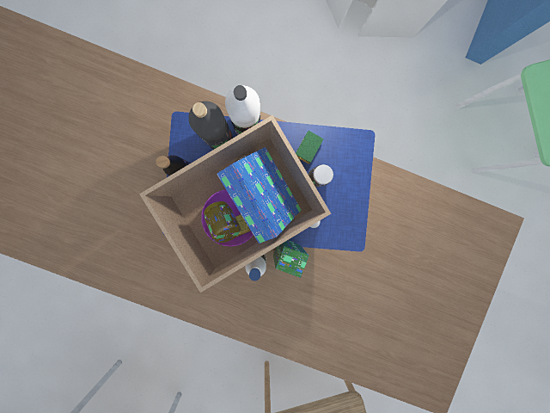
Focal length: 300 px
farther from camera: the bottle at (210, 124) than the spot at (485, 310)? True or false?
false

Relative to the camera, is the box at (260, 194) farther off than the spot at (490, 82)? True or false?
false

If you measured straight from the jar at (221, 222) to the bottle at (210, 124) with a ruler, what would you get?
around 27.4 cm

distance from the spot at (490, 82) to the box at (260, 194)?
around 171.5 cm

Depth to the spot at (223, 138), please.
around 85.1 cm

